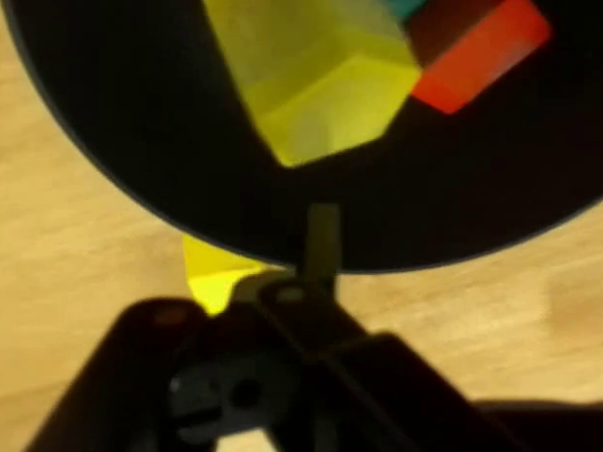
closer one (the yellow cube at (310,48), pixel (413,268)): The yellow cube at (310,48).
